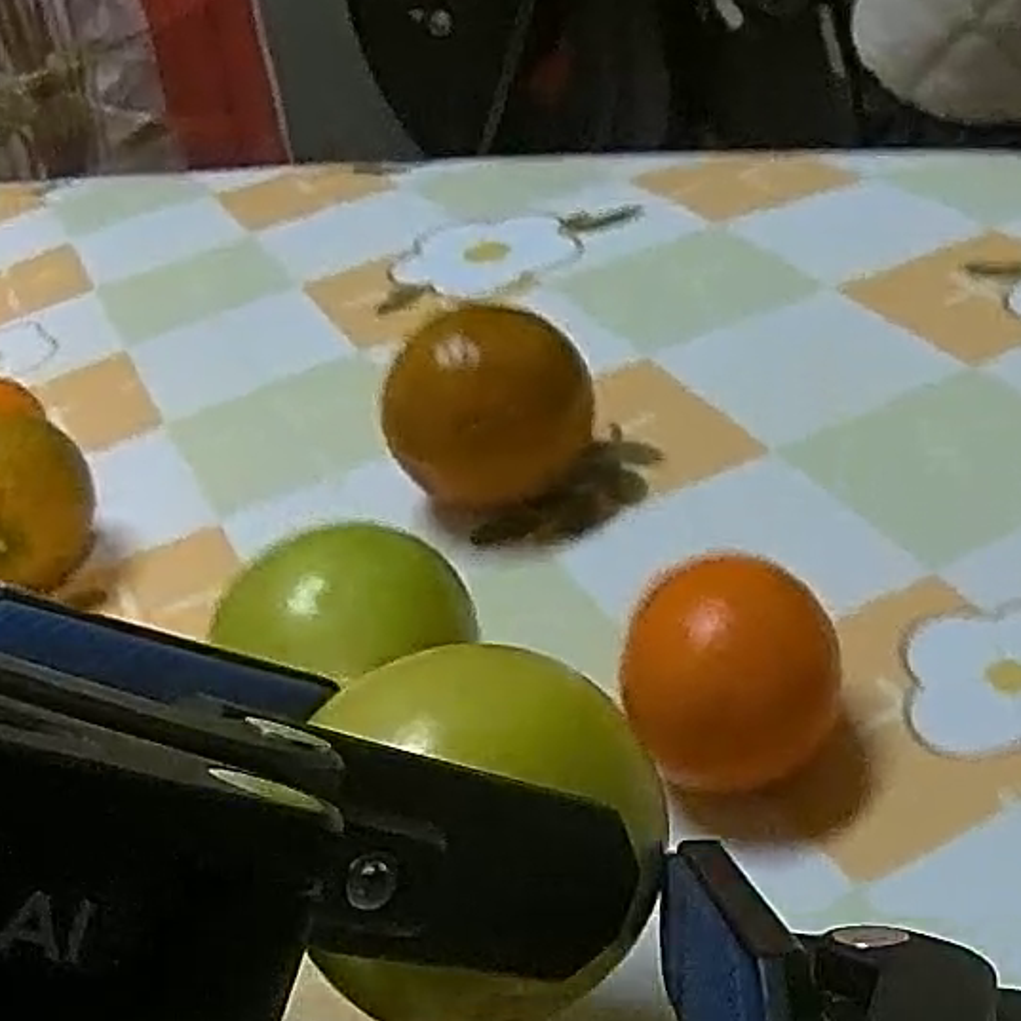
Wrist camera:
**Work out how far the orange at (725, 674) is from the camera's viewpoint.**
21.1 centimetres

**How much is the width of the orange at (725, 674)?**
3.4 centimetres

